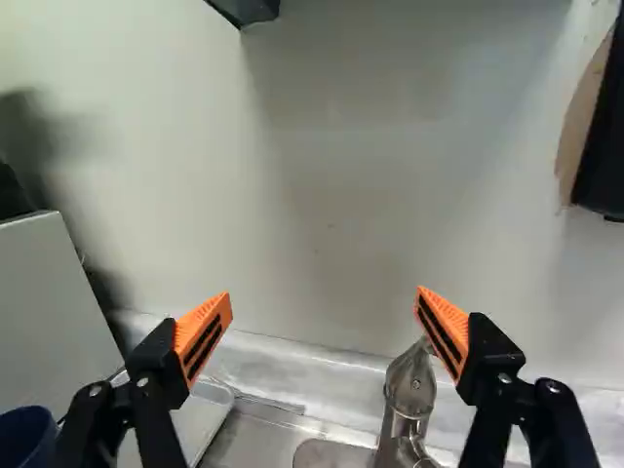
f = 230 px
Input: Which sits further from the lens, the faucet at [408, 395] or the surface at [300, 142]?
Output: surface at [300, 142]
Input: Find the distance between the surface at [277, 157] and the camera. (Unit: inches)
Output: 11.4
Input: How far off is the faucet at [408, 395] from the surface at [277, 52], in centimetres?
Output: 37.1
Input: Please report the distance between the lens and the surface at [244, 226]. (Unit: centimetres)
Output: 33.9
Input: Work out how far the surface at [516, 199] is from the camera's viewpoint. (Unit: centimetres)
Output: 24.2
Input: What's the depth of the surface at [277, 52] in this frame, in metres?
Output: 0.248
